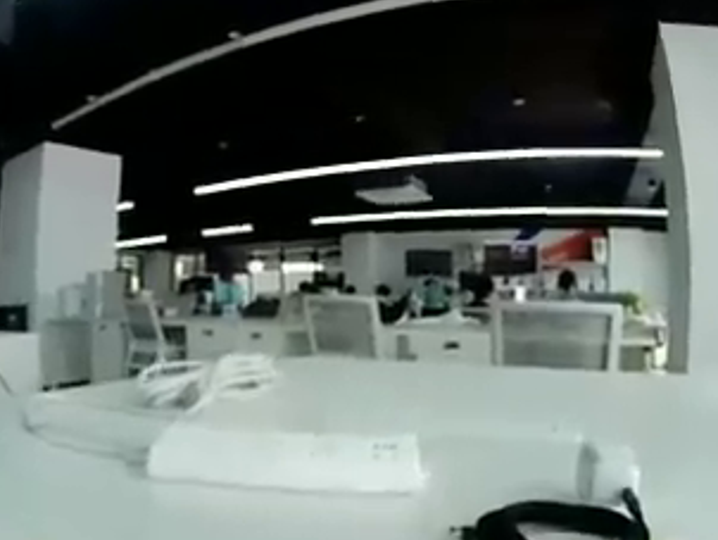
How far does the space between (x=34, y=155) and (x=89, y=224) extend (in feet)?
3.199

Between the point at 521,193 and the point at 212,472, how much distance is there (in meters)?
4.959

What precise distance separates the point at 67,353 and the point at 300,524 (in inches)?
187.49

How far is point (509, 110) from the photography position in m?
4.020

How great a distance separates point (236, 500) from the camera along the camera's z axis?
0.310 metres

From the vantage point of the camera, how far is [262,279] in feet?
16.264

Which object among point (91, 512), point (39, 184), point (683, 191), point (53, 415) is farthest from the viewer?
point (39, 184)

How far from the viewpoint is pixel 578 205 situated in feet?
15.580

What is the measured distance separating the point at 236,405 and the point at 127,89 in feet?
12.700

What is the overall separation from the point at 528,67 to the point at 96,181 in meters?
4.186

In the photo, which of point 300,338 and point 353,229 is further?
point 353,229

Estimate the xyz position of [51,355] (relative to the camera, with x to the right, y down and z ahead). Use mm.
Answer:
(-2877, 711, 4016)

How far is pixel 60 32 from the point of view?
282.1cm

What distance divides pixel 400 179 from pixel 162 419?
14.743ft

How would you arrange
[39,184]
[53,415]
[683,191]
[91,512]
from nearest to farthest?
[91,512], [53,415], [683,191], [39,184]

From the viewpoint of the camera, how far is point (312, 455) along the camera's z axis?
13.50 inches

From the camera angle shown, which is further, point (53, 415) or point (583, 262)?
point (583, 262)

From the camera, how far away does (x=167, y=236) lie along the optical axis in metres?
5.256

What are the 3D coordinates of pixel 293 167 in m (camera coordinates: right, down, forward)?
(-0.649, -1.038, 4.966)

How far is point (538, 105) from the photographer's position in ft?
12.650

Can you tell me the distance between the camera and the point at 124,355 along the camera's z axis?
3.685m

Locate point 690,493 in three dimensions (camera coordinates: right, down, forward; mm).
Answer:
(259, 162, 297)

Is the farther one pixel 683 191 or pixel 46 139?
pixel 46 139
